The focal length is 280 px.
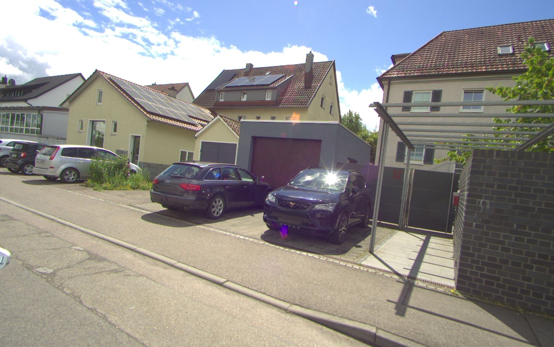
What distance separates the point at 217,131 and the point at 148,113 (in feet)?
17.7

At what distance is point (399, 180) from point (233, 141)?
24.6 feet

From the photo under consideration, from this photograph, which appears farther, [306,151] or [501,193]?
[306,151]

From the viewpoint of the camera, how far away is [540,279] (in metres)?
3.63

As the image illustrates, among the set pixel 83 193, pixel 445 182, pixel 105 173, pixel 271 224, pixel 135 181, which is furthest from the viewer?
pixel 135 181

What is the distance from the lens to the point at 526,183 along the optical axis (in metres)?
3.74

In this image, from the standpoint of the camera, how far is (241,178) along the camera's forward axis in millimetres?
8484

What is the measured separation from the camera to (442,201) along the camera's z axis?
30.1ft

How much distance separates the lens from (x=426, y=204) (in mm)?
9324

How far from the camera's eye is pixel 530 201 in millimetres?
3718

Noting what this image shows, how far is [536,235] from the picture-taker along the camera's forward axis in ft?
12.0

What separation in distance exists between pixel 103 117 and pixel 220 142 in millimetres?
10151

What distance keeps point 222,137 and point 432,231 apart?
960 centimetres

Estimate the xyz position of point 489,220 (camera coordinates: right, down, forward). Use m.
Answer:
(2.91, 0.51, 3.91)

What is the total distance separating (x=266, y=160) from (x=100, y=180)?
6.89 metres

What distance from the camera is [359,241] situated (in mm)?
6559

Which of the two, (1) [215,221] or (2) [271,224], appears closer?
(2) [271,224]

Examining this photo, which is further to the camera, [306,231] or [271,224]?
[271,224]

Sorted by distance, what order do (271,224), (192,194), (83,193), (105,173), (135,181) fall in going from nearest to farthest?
(271,224) < (192,194) < (83,193) < (105,173) < (135,181)

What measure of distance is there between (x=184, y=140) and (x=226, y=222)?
43.6ft

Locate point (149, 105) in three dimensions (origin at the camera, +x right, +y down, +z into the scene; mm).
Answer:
(-7969, -4523, 17611)

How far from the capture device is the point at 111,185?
1148 centimetres

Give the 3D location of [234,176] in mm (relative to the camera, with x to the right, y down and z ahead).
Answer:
(-1464, -156, 9426)
